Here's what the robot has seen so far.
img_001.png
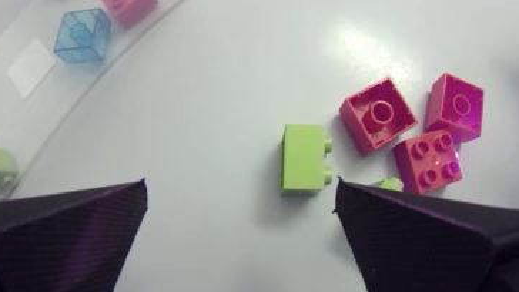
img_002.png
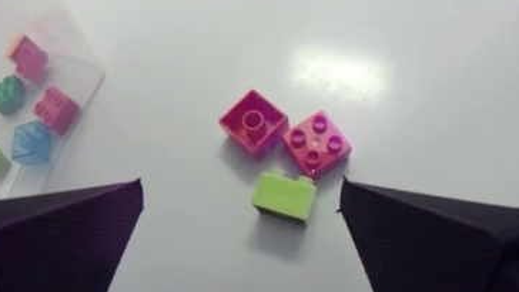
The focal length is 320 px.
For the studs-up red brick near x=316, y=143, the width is thirty-two millimetres.
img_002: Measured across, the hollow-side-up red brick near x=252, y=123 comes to thirty-seven millimetres.
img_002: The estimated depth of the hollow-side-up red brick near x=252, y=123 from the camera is two hundred nine millimetres.
